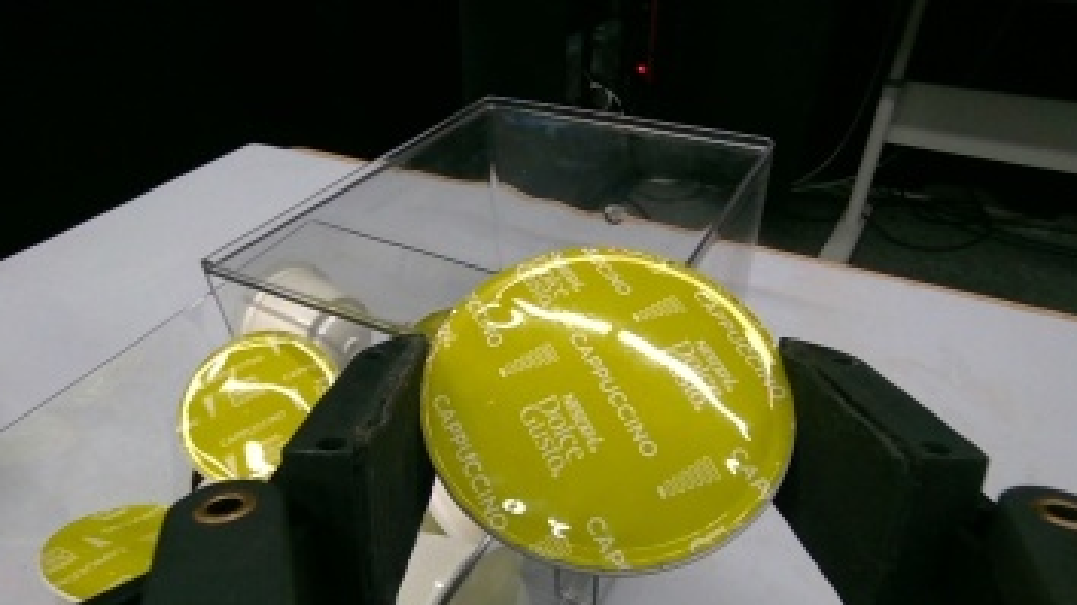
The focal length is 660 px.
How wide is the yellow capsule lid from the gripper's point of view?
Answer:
approx. 0.047 meters
